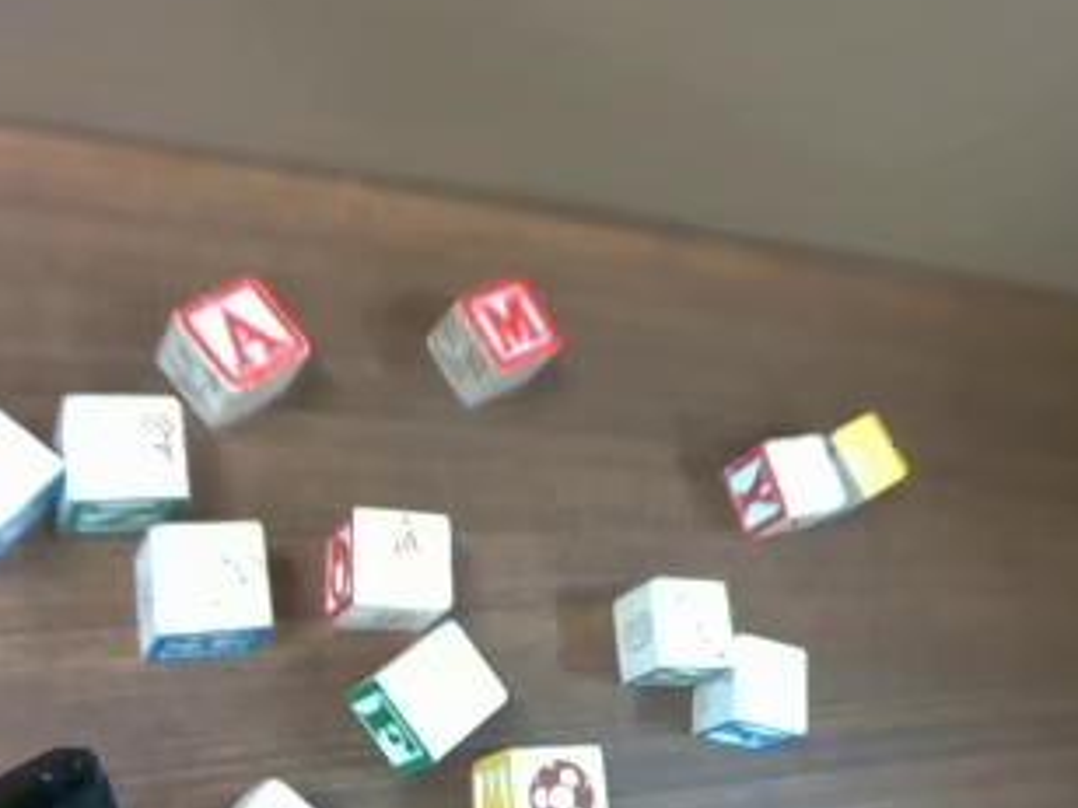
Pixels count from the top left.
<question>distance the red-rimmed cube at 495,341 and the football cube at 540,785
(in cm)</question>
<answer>About 14.8 centimetres apart.</answer>
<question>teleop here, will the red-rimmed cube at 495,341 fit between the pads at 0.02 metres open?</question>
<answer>no</answer>
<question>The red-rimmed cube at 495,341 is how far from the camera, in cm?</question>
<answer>It's 39.2 centimetres away.</answer>
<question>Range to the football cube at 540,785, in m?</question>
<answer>Around 0.332 metres.</answer>
